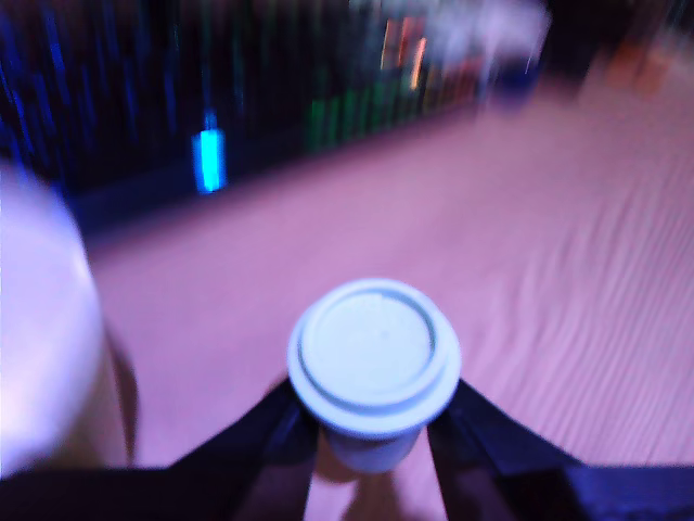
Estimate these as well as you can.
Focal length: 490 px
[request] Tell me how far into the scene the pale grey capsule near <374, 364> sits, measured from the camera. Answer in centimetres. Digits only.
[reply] 9.5
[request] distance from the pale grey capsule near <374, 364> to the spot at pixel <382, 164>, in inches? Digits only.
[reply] 8.0
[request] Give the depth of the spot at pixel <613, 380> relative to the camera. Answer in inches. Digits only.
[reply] 7.7
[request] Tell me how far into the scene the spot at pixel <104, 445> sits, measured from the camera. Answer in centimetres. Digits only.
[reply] 11.0
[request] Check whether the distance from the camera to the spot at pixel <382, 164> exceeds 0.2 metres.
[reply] yes
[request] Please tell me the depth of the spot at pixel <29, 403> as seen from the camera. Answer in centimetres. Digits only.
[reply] 7.7
